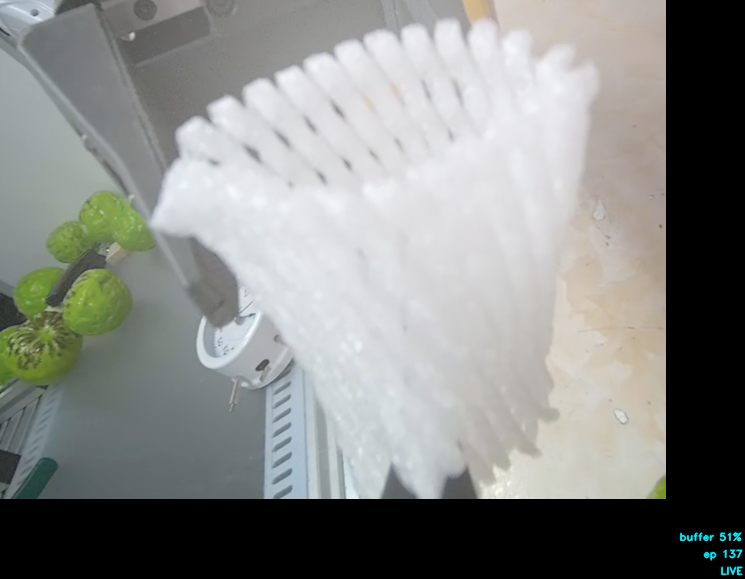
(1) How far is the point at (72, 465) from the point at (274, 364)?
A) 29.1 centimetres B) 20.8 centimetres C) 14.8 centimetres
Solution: A
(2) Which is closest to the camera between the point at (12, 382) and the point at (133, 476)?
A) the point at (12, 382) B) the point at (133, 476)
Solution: B
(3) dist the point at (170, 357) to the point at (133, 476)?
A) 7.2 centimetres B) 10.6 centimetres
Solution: B
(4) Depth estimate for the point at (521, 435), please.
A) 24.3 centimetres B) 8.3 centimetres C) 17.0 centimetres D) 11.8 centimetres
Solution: B
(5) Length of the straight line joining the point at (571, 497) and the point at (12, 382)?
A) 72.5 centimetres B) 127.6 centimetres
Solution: A
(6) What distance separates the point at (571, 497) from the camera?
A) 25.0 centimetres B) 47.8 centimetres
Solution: A
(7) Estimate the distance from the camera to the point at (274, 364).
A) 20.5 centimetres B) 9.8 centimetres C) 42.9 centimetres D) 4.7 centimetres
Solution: C
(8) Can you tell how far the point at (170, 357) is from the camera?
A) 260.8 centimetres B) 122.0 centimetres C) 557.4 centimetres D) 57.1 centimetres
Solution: D
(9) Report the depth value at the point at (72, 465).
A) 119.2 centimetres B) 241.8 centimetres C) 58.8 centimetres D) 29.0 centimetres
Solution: C
